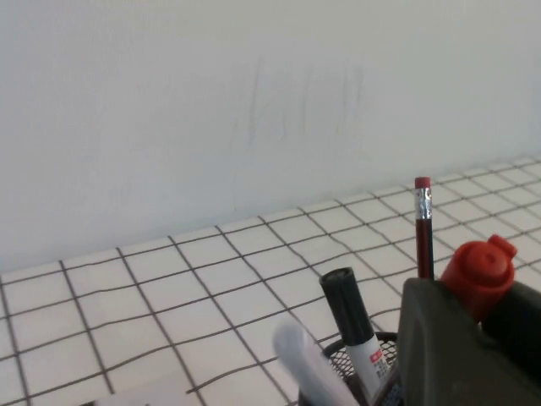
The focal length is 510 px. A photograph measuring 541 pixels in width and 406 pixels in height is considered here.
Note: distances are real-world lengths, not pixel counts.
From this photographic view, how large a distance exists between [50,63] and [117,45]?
4.9 cm

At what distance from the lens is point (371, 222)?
533 mm

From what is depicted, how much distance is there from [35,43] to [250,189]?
0.759ft

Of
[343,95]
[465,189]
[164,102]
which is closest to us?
[164,102]

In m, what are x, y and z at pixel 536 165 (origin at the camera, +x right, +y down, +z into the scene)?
(0.377, -0.061, 0.719)

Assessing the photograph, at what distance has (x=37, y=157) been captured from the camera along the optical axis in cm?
38.8

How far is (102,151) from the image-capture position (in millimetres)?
411

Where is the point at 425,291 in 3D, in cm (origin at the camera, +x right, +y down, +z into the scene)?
(3.3, 1.7, 10.5)

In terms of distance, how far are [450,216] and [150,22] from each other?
0.365 metres

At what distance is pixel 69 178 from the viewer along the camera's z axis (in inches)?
16.07

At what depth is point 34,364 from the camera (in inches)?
13.04

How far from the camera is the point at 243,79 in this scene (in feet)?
1.453

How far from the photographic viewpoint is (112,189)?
0.431m

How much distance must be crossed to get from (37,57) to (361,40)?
11.23 inches

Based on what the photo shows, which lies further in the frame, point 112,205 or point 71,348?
point 112,205

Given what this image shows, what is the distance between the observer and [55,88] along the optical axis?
37.0 centimetres

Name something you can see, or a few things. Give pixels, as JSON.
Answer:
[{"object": "red cap", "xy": [478, 269]}, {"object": "black-capped marker", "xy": [342, 299]}, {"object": "pencil", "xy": [423, 227]}]
